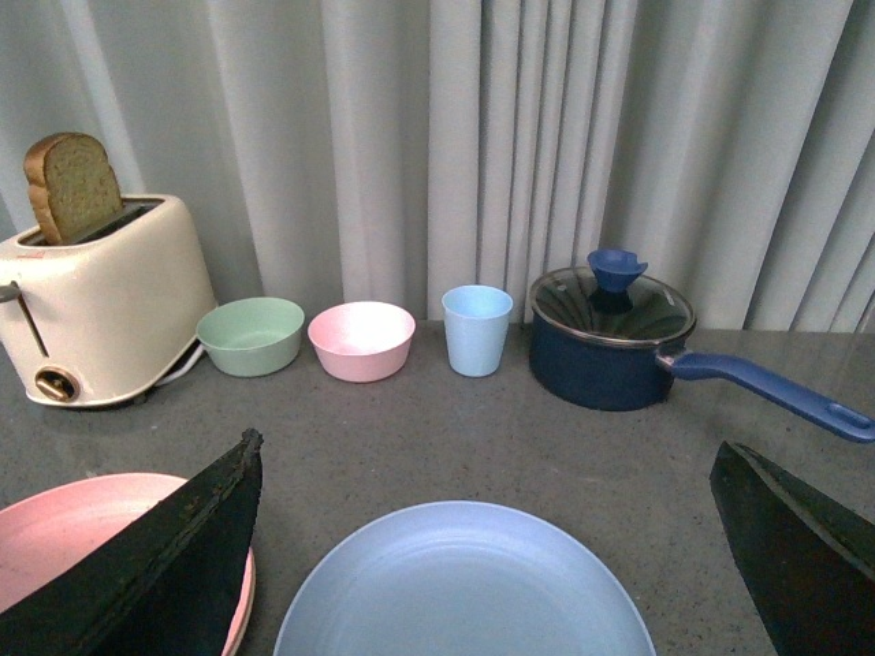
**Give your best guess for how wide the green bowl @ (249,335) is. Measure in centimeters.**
~10.9 cm

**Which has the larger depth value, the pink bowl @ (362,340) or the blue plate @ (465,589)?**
the pink bowl

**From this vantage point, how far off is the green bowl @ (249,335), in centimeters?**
~65.3 cm

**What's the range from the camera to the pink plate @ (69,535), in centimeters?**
~39.6 cm

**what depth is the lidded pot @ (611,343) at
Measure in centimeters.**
~50.1 cm

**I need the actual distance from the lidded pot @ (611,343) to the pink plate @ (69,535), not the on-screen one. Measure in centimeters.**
~46.5 cm

